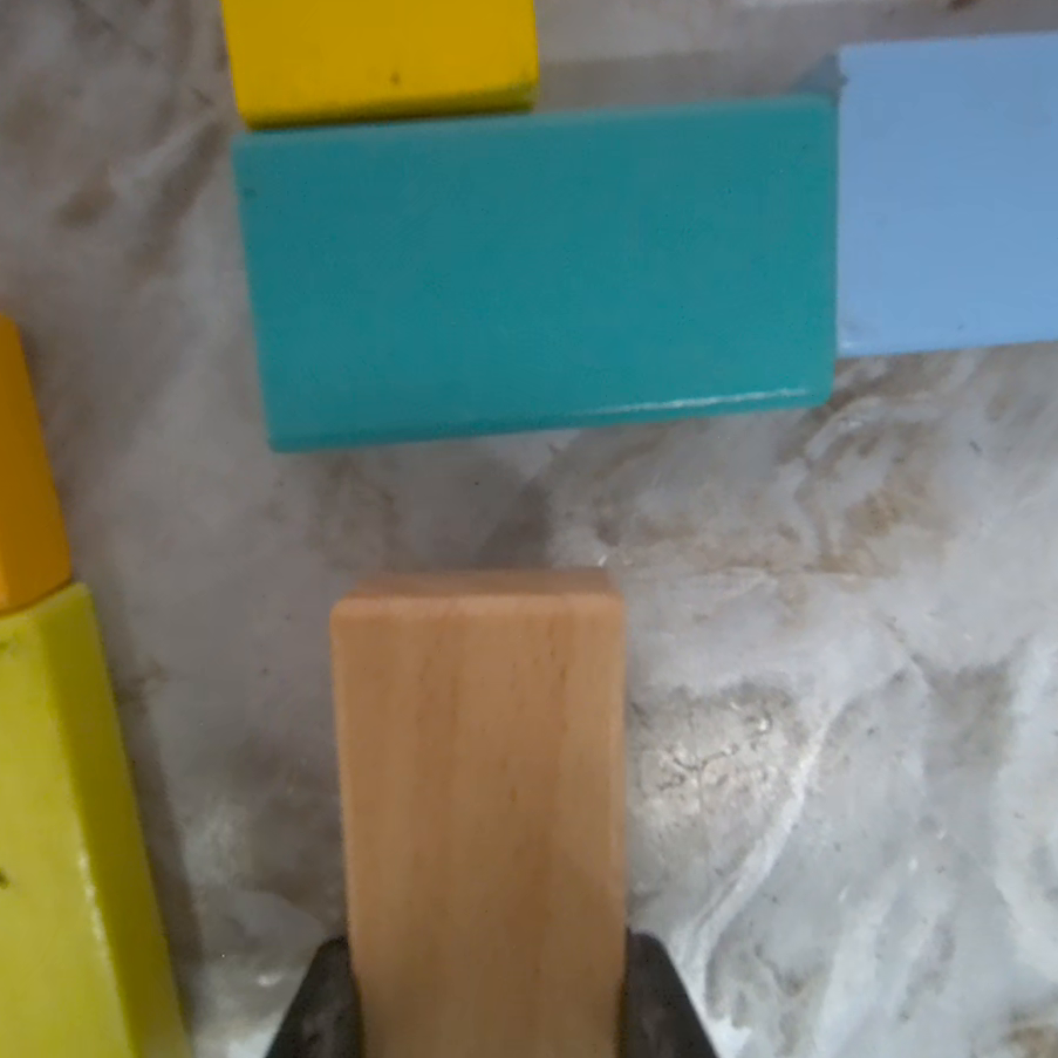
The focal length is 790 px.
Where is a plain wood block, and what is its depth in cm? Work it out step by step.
Position in the image: (479, 663)
Endpoints: (347, 891), (623, 890)
Size in pixels = √((623 - 347)² + (891 - 890)²) = 276 px
Actual size ≈ 2.9 cm
Depth = focal length · actual size / size in pixels = 790 · 2.9 / 276 = 8.3 cm
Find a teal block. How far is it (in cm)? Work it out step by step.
Position in the image: (511, 273)
Endpoints: (251, 294), (834, 246)
Size in pixels = √((834 - 251)² + (294 - 246)²) = 585 px
Actual size ≈ 5.9 cm
Depth = focal length · actual size / size in pixels = 790 · 5.9 / 585 = 8.0 cm
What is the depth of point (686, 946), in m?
0.112
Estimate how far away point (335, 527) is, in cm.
9.7
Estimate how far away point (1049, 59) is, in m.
0.079
